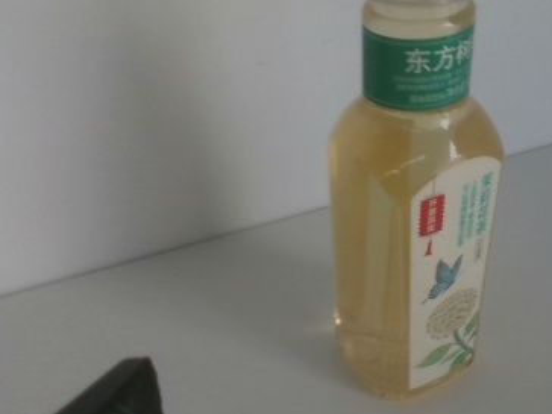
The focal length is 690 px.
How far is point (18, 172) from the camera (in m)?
0.380
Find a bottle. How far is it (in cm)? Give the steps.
Position in the image: (414, 143)
Endpoints: (329, 175), (498, 175)
Apparent size = 498 - 329 = 169 px
Actual size ≈ 6.8 cm
Distance = focal length · actual size / apparent size = 690 · 6.8 / 169 = 27.8 cm
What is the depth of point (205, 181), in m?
0.430
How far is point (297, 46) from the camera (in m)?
0.404
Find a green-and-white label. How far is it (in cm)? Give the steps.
Position in the image: (417, 67)
Endpoints: (364, 69), (470, 69)
Apparent size = 470 - 364 = 106 px
Actual size ≈ 3.9 cm
Distance = focal length · actual size / apparent size = 690 · 3.9 / 106 = 25.4 cm
